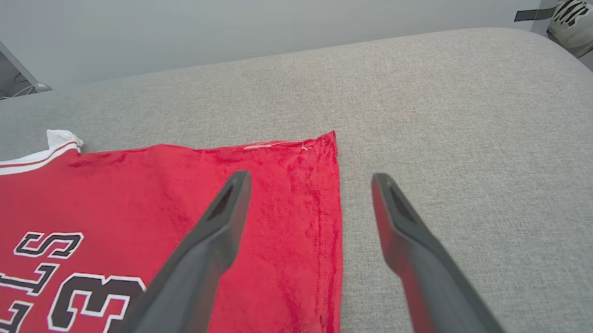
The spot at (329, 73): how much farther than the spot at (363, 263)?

6.2 inches

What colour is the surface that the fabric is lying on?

The surface is grey.

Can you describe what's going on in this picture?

A piece of red fabric with white and dark lettering, which looks like a sports jersey, is spread out on a grey textured surface. Two dark, blurry gripper fingers reach in from the bottom of the view. A pale wall or panel runs along the back, and a striped black and white item peeks in at the top right corner.

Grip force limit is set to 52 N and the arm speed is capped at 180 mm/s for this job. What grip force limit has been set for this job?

The grip force limit is set to 52 N.

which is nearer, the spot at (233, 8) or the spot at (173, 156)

The spot at (173, 156)

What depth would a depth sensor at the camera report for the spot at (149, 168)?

11.8 inches

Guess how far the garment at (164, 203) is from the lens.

10.7 inches

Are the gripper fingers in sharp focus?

No, they are blurry.

